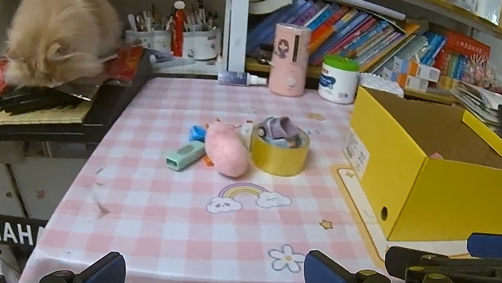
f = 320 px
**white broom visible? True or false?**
False

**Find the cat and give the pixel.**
61,26

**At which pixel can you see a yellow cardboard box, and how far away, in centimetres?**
427,179, 28.5 centimeters

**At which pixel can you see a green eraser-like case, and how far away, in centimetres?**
185,156, 43.7 centimeters

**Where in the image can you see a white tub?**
338,78

